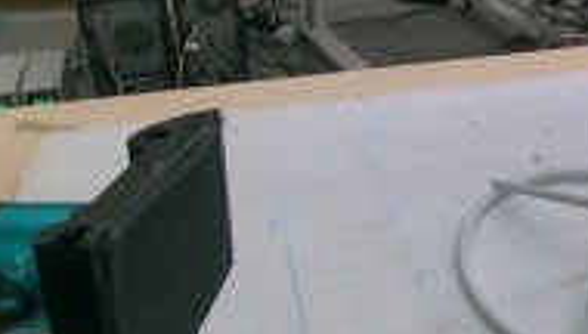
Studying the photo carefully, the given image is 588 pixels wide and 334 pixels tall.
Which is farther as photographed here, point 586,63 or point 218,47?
point 218,47

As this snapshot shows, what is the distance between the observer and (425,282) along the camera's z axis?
0.967 feet

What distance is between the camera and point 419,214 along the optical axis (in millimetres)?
334

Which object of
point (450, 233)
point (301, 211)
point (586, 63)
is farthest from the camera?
point (586, 63)

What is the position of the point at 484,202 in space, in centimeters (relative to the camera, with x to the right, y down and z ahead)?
(9.6, 1.8, 33.0)

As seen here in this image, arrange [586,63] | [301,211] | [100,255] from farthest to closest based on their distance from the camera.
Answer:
[586,63]
[301,211]
[100,255]

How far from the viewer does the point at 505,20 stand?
1.96 meters

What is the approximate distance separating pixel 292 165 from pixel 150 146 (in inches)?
11.40

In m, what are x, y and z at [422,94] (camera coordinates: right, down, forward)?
(0.085, -0.048, 0.434)

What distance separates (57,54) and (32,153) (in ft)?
4.50

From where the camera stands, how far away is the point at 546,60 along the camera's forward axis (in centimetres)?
48.4

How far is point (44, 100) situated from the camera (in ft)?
5.14

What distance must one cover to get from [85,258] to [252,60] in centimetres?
187.7

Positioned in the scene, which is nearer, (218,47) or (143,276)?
(143,276)

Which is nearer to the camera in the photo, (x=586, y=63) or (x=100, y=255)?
(x=100, y=255)

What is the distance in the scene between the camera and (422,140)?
38.8 cm

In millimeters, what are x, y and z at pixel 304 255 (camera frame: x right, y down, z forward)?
(6, 40, 318)

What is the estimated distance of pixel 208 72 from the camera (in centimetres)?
172.1

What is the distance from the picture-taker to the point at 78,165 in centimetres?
39.9

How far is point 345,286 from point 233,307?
4.8 centimetres

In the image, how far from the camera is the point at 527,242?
309 mm

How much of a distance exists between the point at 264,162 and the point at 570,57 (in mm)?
263

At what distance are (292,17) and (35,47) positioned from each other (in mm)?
752
